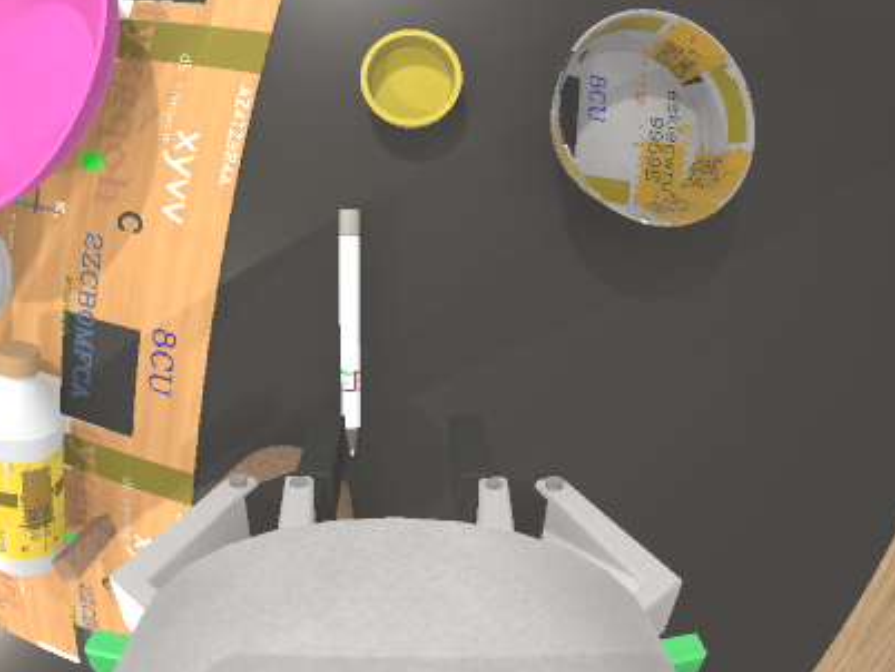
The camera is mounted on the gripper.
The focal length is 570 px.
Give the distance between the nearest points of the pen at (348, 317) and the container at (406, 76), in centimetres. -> 4.9 cm
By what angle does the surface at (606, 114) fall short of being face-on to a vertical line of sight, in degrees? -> 0°
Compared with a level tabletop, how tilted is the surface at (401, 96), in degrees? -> 0°
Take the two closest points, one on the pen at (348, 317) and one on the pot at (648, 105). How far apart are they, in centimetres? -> 10.9 cm
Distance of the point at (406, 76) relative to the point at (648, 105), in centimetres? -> 13.7 cm
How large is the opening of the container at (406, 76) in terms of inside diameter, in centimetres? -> 4.5 cm
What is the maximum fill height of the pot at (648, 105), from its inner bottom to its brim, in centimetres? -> 4.7 cm
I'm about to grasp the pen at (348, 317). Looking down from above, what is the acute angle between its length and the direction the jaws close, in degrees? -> 90°
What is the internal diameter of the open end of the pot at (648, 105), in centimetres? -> 10.5 cm
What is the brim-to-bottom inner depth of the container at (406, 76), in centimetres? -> 1.7 cm
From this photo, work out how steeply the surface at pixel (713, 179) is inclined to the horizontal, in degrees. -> 80°
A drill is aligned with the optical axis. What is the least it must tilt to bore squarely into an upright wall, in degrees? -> 77°
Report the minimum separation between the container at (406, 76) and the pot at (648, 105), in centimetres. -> 4.7 cm
